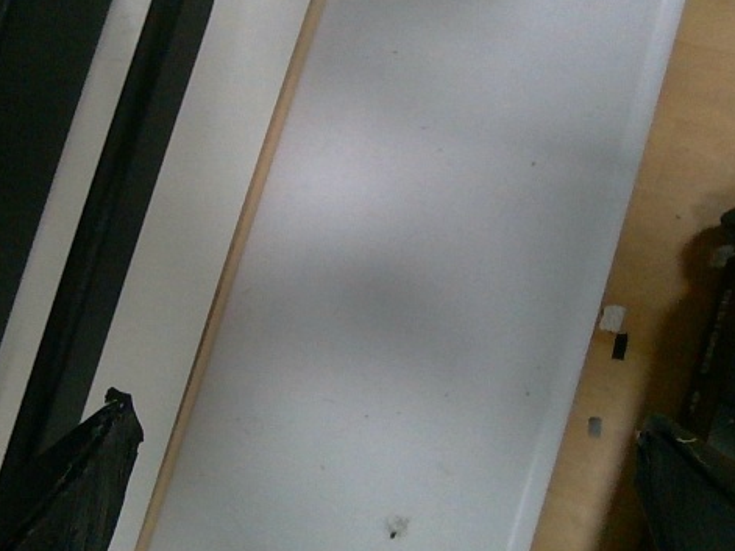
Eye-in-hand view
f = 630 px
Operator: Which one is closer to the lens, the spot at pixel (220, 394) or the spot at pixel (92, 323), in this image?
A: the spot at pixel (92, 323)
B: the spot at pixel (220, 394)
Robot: A
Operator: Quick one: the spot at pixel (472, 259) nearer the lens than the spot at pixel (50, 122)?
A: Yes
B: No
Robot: B
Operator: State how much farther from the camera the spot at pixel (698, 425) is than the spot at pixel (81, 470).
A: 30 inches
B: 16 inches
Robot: A
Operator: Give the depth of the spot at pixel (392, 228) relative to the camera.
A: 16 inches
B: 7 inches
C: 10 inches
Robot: C
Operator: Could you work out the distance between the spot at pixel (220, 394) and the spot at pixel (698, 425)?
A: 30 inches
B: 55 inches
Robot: A
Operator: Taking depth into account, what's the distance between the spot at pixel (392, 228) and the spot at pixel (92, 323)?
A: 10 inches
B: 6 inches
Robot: B
